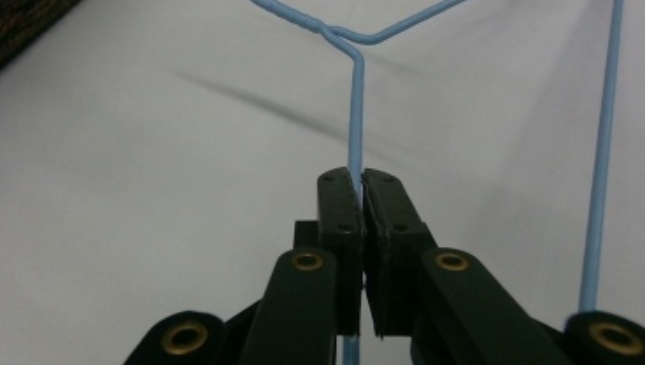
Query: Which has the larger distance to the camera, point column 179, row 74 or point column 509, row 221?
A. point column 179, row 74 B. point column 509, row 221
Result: A. point column 179, row 74
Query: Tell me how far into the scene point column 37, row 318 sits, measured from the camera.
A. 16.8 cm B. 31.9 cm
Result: A. 16.8 cm
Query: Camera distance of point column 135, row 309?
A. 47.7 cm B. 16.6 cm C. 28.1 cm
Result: B. 16.6 cm
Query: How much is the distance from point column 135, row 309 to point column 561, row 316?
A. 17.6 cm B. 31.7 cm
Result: A. 17.6 cm
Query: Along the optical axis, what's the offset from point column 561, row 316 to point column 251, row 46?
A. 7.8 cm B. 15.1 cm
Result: A. 7.8 cm
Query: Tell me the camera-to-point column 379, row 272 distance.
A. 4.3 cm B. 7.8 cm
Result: B. 7.8 cm
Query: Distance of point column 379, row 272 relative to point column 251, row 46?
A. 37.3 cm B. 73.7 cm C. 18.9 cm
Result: C. 18.9 cm
